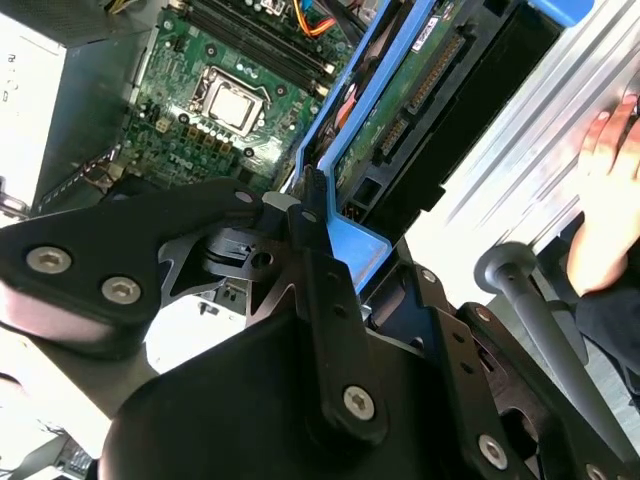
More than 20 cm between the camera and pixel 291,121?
yes

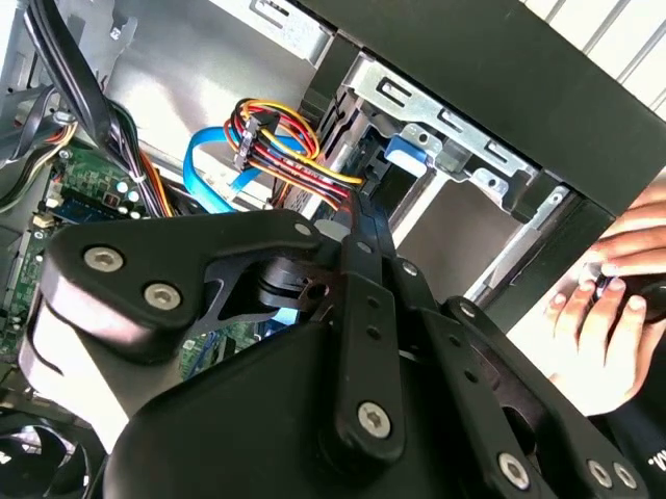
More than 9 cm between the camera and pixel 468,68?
yes

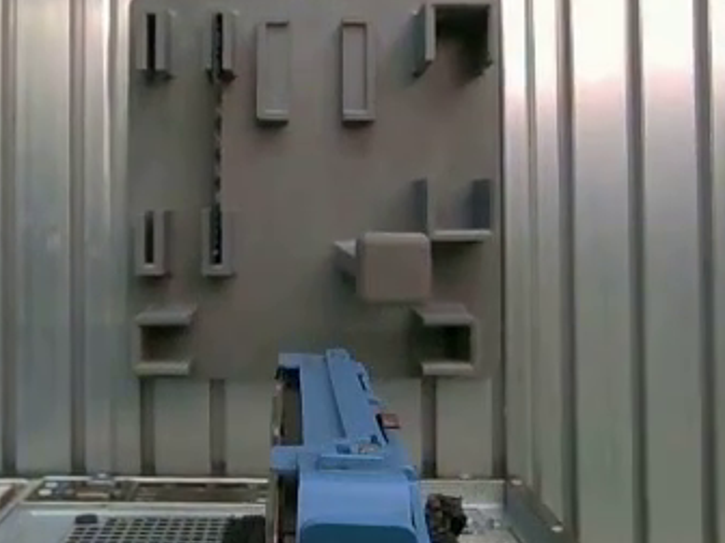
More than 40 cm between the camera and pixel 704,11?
yes

